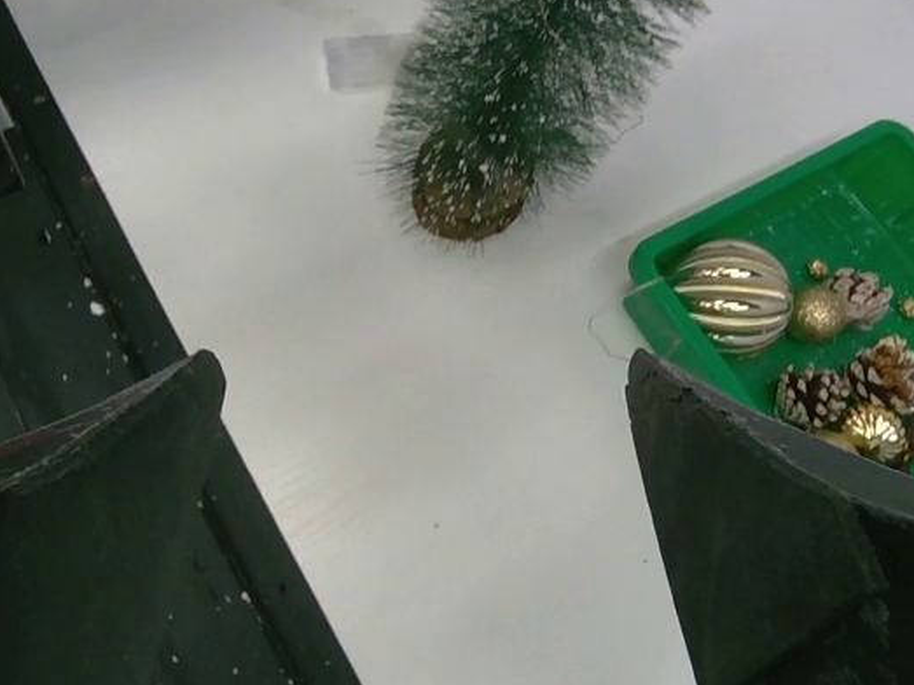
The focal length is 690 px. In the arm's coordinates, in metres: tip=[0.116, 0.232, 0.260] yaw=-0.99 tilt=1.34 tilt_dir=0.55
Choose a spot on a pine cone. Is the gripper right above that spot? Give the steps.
Pine cone: pixel (886, 374)
Spot straight below the gripper: (363, 517)
Gap right in the picture ≈ 0.309 m
Gap up in the picture ≈ 0.081 m
Picture right, in the arm's axes = (cos(yaw), sin(yaw)) = (cos(-0.99), sin(-0.99)) = (0.549, -0.836)
Picture up, in the arm's axes = (-sin(yaw), cos(yaw)) = (0.836, 0.549)
Move = gap right * picture right + gap up * picture up = 0.309 * (0.549, -0.836) + 0.081 * (0.836, 0.549) = (0.237, -0.214) m
Goal = tip + move = (0.116, 0.232) + (0.237, -0.214) = (0.353, 0.018) m
Distance to move = sqrt(0.237^2 + (-0.214)^2) = 0.319 m
Lined up (within 0.02 m)? 0.319 >= 0.02, so no
